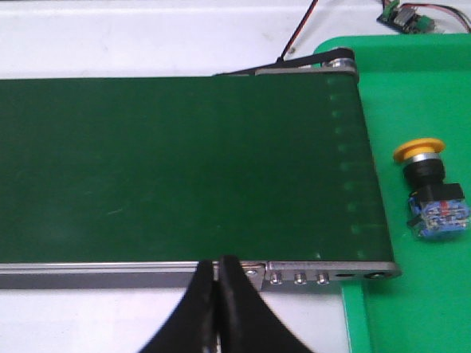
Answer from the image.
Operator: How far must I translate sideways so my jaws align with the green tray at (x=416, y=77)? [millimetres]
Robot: 191 millimetres to the right, approximately.
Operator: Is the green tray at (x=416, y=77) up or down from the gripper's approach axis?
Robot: You'd move up.
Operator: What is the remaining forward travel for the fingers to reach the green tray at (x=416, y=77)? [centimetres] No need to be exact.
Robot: Looks like 30 centimetres.
